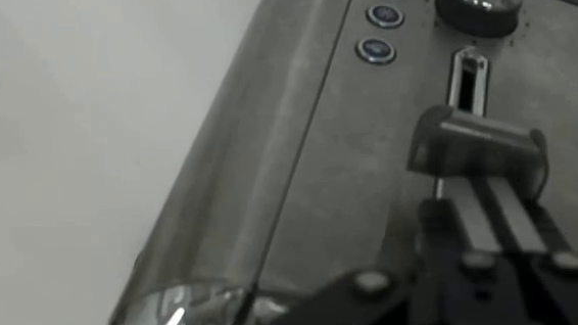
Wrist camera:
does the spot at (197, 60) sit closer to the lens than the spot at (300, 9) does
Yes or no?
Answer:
no
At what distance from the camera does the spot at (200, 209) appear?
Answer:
174 millimeters
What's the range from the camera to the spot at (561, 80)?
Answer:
207 millimeters
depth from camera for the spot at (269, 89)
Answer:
199 millimeters
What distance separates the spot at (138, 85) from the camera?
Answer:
346 millimeters
